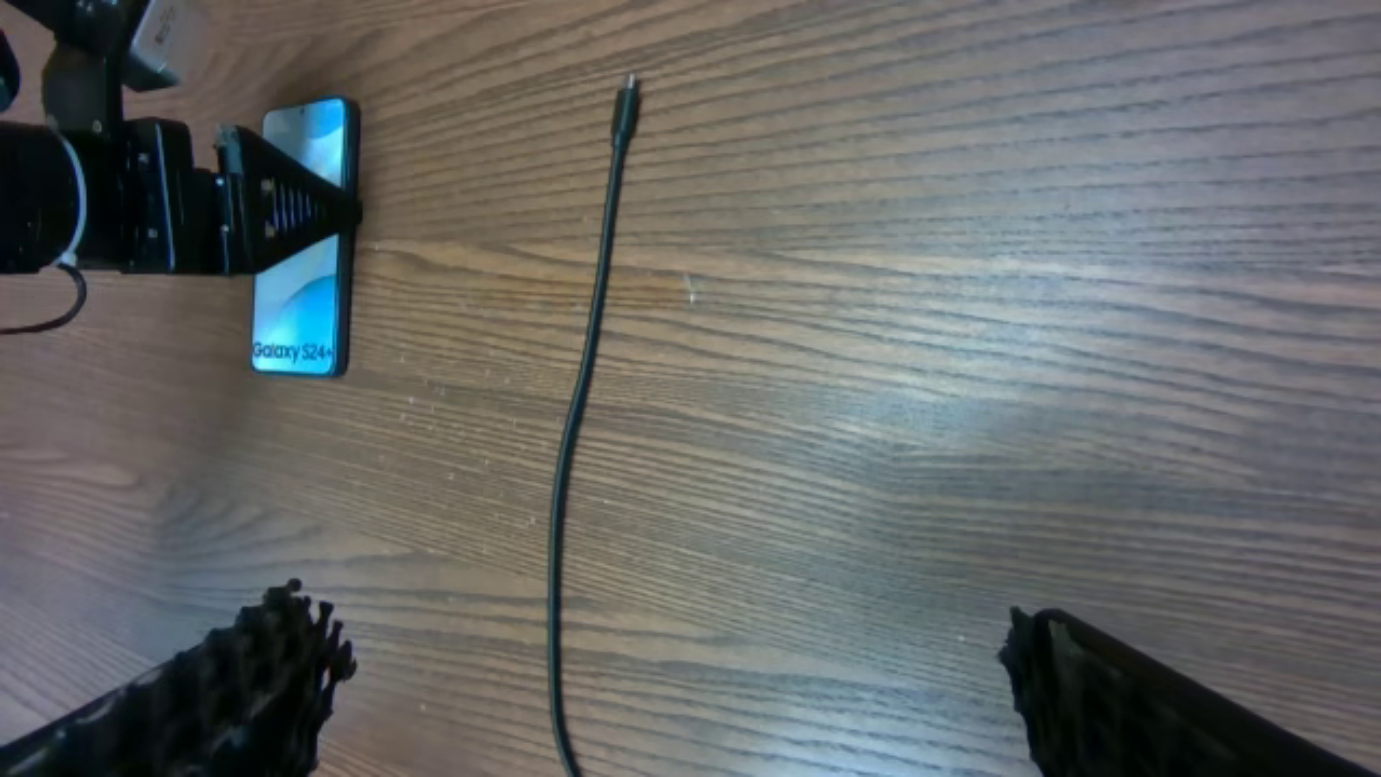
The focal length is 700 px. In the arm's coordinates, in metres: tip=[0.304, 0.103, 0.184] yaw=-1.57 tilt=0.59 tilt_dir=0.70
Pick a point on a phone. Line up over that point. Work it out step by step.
Phone: at (313, 130)
Where the gripper would land: (881, 480)
Offset right in the image ≈ -0.309 m
Offset up in the image ≈ 0.181 m
Image right, in the arm's axes = (cos(yaw), sin(yaw)) = (cos(-1.57), sin(-1.57)) = (0.001, -1.000)
Image up, in the arm's axes = (-sin(yaw), cos(yaw)) = (1.000, 0.001)
Move = offset right * image right + offset up * image up = -0.309 * (0.001, -1.000) + 0.181 * (1.000, 0.001) = (0.181, 0.309) m
Target = tip + move = (0.304, 0.103) + (0.181, 0.309) = (0.485, 0.412) m
Length of the move = sqrt(0.181^2 + 0.309^2) = 0.358 m
Lined up already (within 0.02 m)? 0.358 >= 0.02, so no
